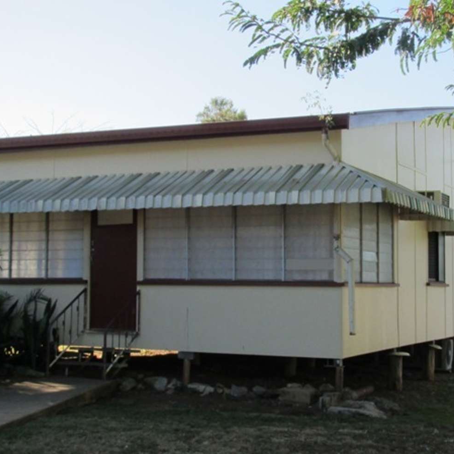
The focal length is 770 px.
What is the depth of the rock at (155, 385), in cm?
1140.6
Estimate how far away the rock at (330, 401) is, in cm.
1022.7
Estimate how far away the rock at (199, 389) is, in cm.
1123.4
